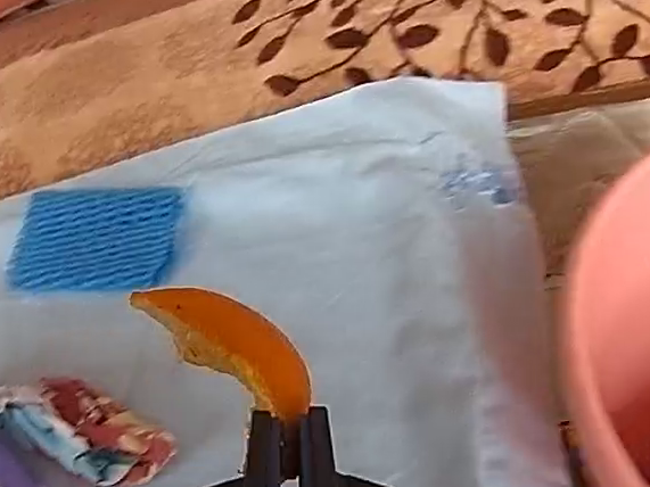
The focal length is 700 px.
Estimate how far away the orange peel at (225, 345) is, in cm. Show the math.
Actual span ≈ 1.5 cm
Endpoints: (209, 369), (252, 308)
Apparent span = √((252 − 209)² + (369 − 308)²) = 75 px
Depth = focal length × actual span / apparent span = 700 × 1.5 / 75 = 14.0 cm
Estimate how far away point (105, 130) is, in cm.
44.0
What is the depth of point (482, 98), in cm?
34.0
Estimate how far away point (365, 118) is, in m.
0.347
